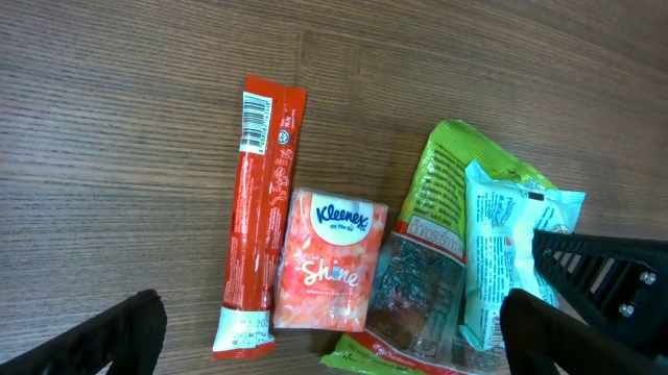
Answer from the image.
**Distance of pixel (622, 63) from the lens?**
Close to 30.3 cm.

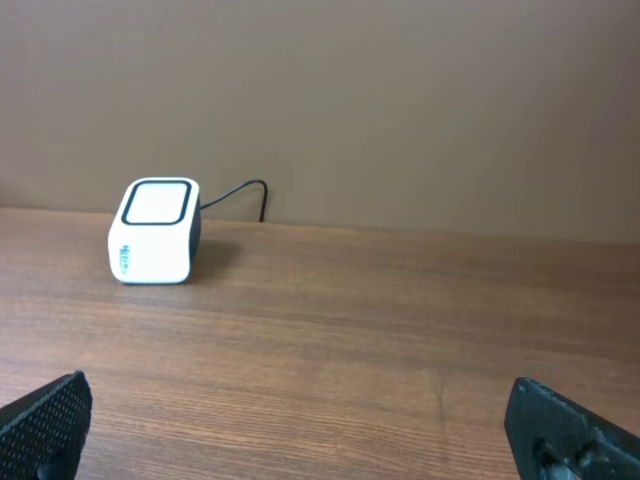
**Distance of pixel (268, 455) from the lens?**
Close to 29.0 cm.

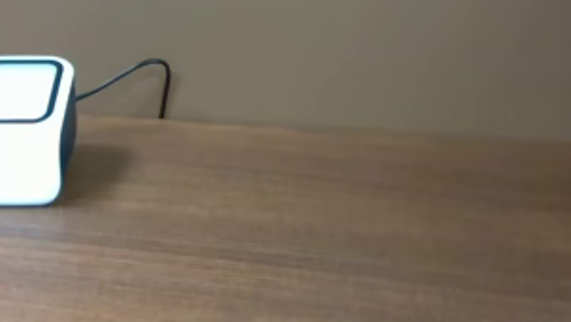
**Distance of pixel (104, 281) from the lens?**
Close to 39.5 cm.

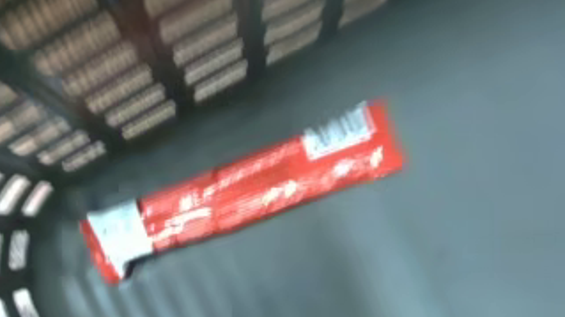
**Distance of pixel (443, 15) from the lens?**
Close to 28.1 cm.

